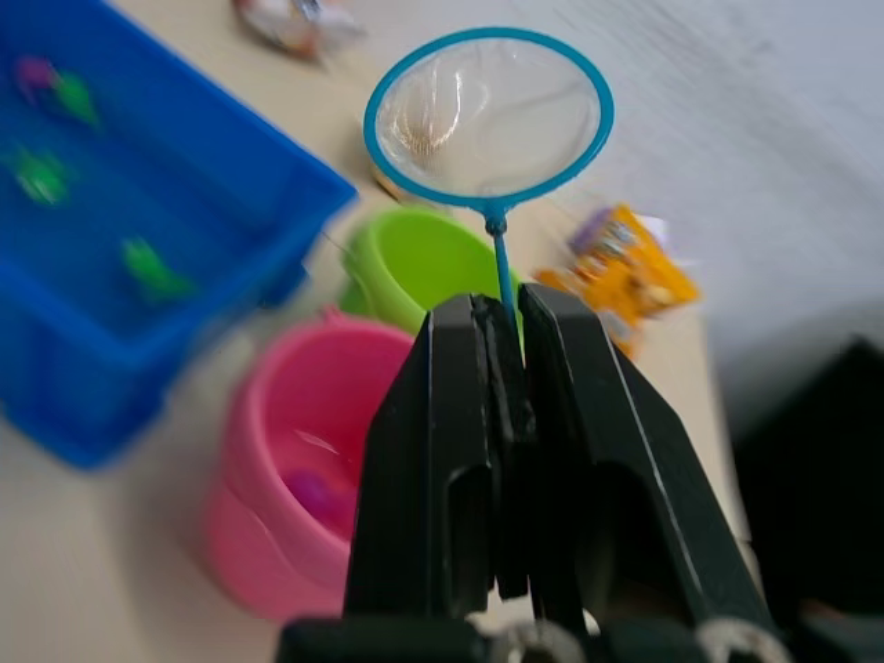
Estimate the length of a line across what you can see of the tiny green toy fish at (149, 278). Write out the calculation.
Physical size ≈ 1.8 cm
Edges: (140, 289), (163, 263)
Size in the image = √((163 - 140)² + (289 - 263)²) = 35 px
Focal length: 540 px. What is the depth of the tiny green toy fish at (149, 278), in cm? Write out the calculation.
Distance from the camera = focal length × physical size / size in the image = 540 × 1.8 / 35 = 27.8 cm
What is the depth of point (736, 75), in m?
0.63
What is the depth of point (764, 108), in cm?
64.8
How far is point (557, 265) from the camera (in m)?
0.57
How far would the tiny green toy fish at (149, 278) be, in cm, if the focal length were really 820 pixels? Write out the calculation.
Distance from the camera = focal length × physical size / size in the image = 820 × 1.8 / 35 = 42.2 cm
